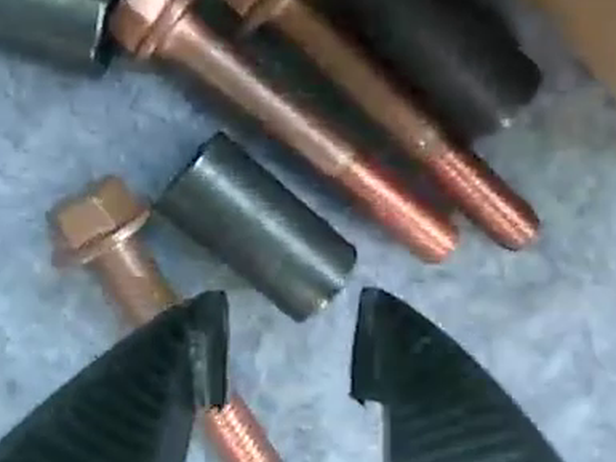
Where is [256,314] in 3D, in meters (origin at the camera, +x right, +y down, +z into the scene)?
(-0.011, 0.017, 0.153)

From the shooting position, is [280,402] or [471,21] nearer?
[471,21]

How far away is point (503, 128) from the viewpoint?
0.143 metres

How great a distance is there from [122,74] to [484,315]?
0.089m

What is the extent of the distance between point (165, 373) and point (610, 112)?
0.326 ft

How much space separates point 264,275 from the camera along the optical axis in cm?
13.4

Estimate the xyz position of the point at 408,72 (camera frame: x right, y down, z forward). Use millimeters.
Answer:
(18, -29, 130)

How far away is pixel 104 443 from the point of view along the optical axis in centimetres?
9.2

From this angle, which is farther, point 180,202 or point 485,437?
point 180,202

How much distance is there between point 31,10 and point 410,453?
9.4 cm

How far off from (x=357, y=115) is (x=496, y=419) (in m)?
0.064

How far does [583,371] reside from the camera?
157 millimetres

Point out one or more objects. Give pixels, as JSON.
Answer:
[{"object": "short bolt", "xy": [151, 309]}]

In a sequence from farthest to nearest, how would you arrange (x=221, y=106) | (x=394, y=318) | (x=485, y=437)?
(x=221, y=106)
(x=394, y=318)
(x=485, y=437)

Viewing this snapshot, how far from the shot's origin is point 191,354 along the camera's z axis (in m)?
0.112

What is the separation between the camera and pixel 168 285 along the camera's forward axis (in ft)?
0.478

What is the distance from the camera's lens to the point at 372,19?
12.5 cm

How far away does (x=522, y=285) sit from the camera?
152 mm
